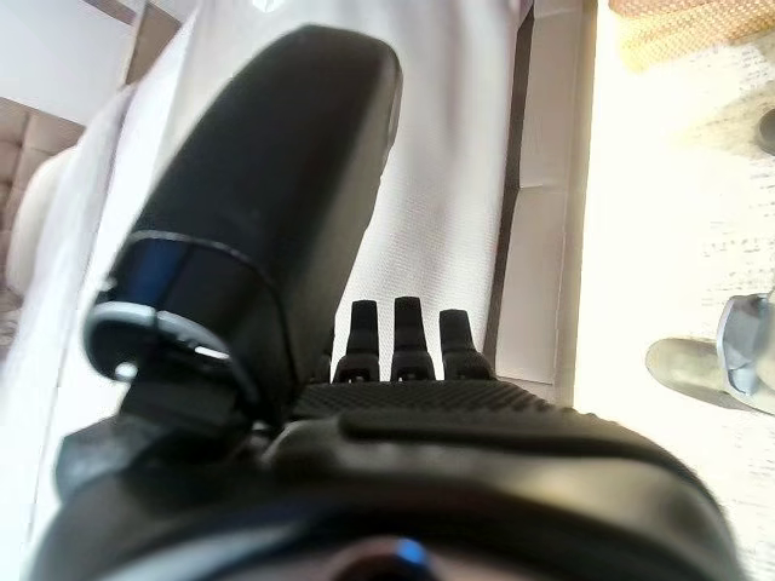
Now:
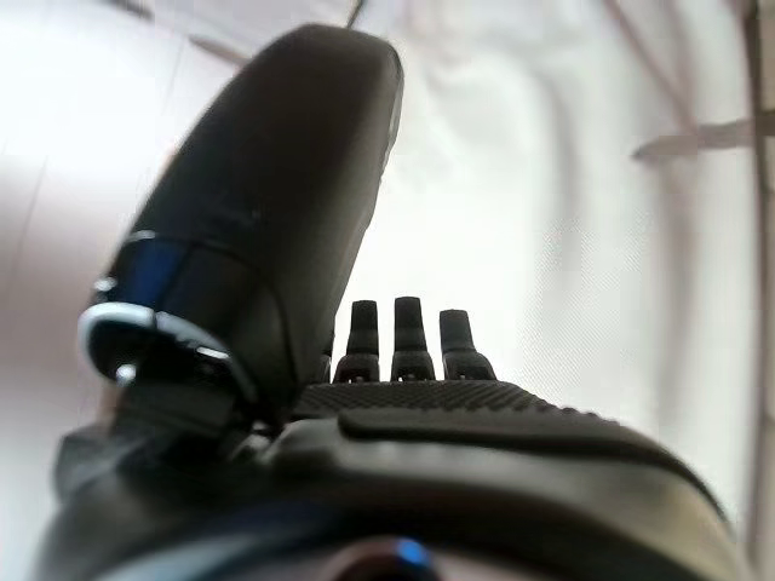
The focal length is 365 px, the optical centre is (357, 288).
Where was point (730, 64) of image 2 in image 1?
[503, 71]
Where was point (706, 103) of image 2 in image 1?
[477, 105]
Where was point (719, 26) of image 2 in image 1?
[499, 33]
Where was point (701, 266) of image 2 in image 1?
[455, 254]
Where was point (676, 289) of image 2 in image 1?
[432, 273]
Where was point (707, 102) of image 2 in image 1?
[478, 104]
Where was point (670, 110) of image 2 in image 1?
[445, 108]
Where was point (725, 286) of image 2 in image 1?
[473, 271]
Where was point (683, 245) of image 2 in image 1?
[442, 234]
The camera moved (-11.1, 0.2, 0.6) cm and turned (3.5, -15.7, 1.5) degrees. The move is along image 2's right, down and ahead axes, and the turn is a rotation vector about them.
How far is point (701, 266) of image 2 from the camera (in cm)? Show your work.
Match in image 1: (455, 254)
Lens distortion: small
With the camera's turn undone = (455, 254) rotated by (-3.5, 15.7, -1.5) degrees = (572, 269)
Parallax in x = 572 - 701 = -129 px
Pixels from centre = 572 - 357 = 215 px
Depth = (focal length × move right - pixels from centre × move ahead) / parallax = (365 × (-11.1) - 215 × 0.6) / (-129) = (-4051.5 - 129) / (-129) = -4180.5 / (-129) = 32.4 cm
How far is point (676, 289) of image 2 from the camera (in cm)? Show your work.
Match in image 1: (432, 273)
Lens distortion: small
With the camera's turn undone = (432, 273) rotated by (-3.5, 15.7, -1.5) degrees = (545, 291)
Parallax in x = 545 - 676 = -131 px
Pixels from centre = 545 - 357 = 188 px
Depth = (focal length × move right - pixels from centre × move ahead) / parallax = (365 × (-11.1) - 188 × 0.6) / (-131) = (-4051.5 - 112.8) / (-131) = -4164.3 / (-131) = 31.8 cm
